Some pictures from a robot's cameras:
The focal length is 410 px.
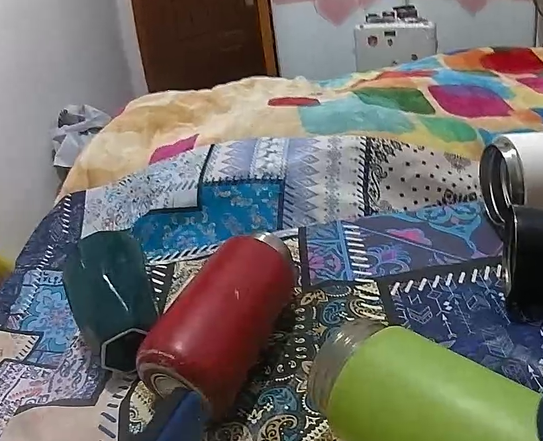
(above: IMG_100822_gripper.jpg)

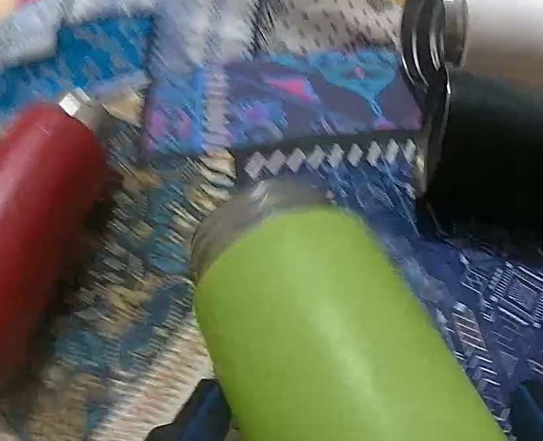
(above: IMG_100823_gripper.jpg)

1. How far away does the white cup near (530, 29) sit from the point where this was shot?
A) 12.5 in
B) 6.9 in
B
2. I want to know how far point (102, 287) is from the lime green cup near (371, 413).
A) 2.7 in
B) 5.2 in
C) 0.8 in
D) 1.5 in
B
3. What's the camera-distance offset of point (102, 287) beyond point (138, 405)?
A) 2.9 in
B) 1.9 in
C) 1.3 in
C
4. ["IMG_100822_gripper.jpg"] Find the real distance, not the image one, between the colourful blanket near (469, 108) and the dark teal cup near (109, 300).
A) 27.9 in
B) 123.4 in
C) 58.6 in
A
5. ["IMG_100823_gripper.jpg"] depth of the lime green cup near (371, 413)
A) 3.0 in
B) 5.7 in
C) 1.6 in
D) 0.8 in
A
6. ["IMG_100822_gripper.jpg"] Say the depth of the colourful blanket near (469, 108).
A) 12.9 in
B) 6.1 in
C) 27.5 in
C
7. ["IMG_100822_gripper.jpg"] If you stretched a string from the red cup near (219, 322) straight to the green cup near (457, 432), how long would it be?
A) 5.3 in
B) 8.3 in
A
